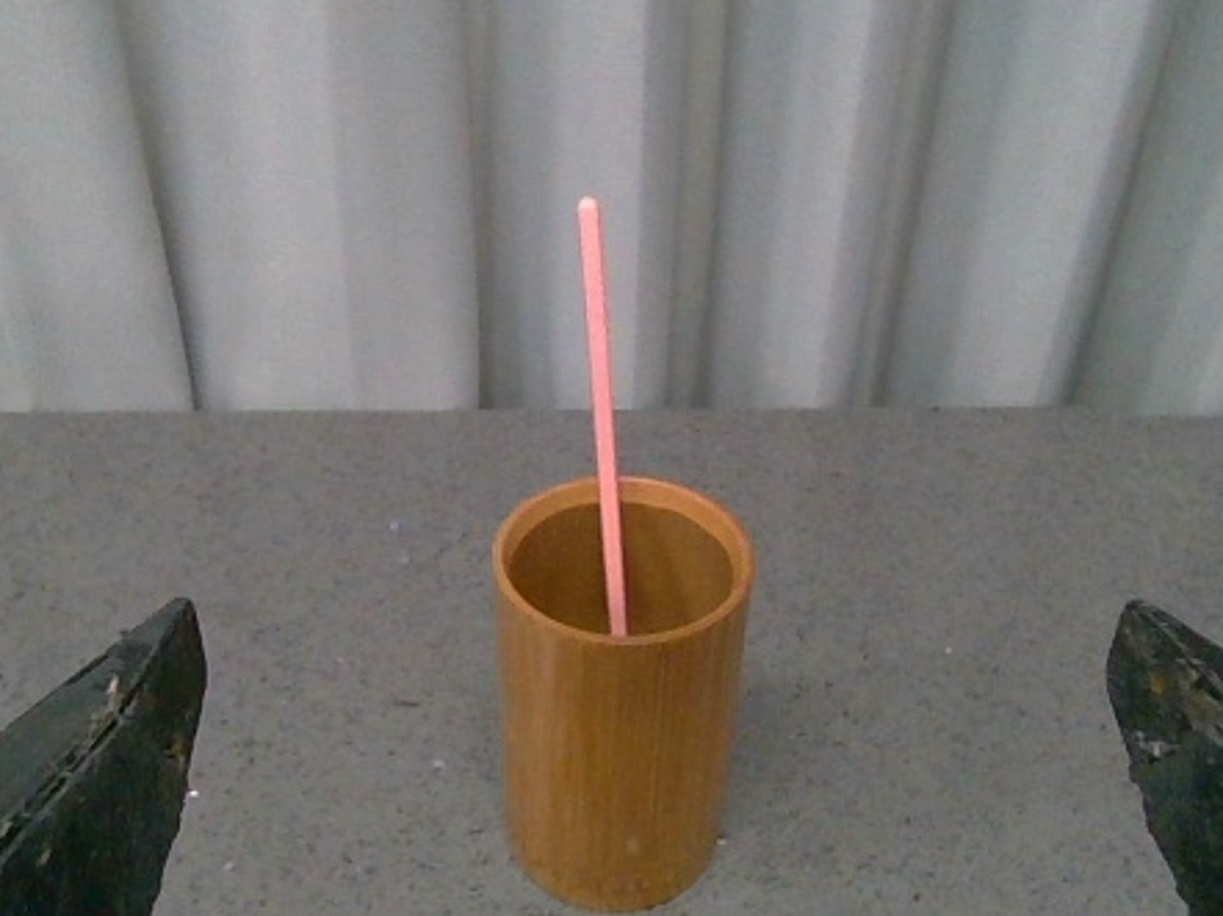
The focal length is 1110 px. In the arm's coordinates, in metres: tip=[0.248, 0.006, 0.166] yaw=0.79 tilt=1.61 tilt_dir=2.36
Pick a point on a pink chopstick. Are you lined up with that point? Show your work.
Pink chopstick: pixel (585, 208)
Where the gripper would land if lowered vertically: below the image
Offset right in the image: about 0.003 m
Offset up in the image: about 0.280 m
Image right, in the arm's axes = (cos(yaw), sin(yaw)) = (cos(0.79), sin(0.79)) = (0.704, 0.710)
Image up, in the arm's axes = (-sin(yaw), cos(yaw)) = (-0.710, 0.704)
Move = offset right * image right + offset up * image up = 0.003 * (0.704, 0.710) + 0.280 * (-0.710, 0.704) = (-0.197, 0.199) m
New position = tip + move = (0.248, 0.006) + (-0.197, 0.199) = (0.051, 0.205) m
Length of the move = sqrt((-0.197)^2 + 0.199^2) = 0.280 m
Lined up (within 0.02 m)? 0.280 >= 0.02, so no
